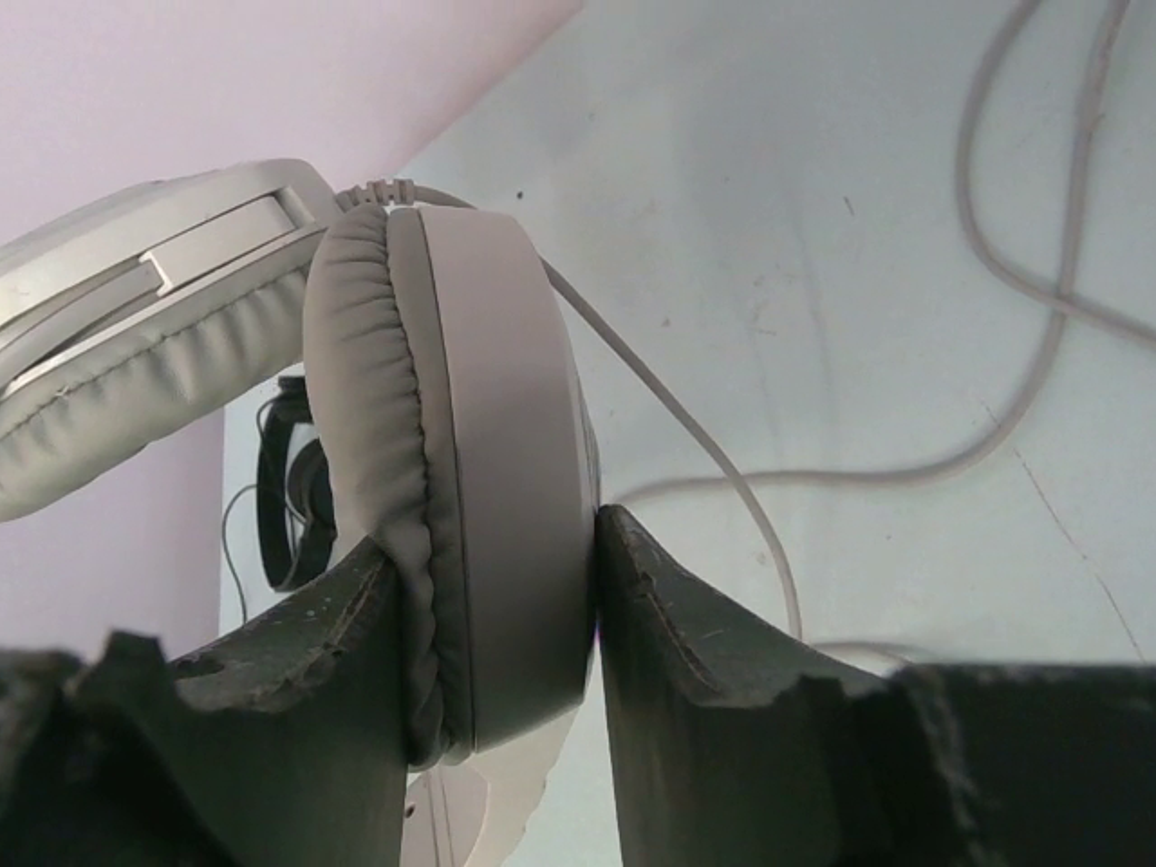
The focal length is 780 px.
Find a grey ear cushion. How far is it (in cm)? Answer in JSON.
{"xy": [374, 353], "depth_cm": 11.5}
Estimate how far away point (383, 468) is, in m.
0.111
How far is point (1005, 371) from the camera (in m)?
0.294
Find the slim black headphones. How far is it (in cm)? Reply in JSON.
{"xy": [306, 497], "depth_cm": 53.2}
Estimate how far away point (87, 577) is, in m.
0.726
